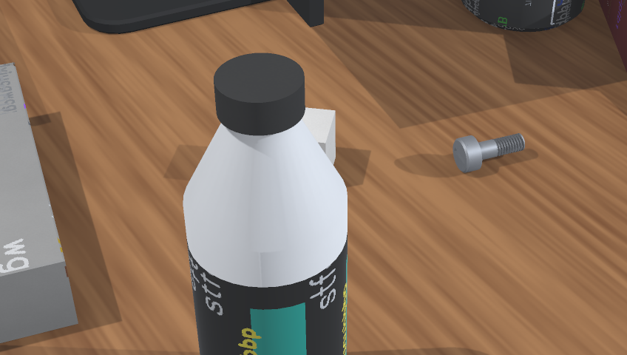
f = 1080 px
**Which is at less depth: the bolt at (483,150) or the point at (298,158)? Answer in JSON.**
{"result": "point at (298,158)"}

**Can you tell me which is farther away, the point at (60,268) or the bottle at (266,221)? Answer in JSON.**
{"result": "point at (60,268)"}

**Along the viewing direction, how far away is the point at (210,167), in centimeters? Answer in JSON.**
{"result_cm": 37.0}

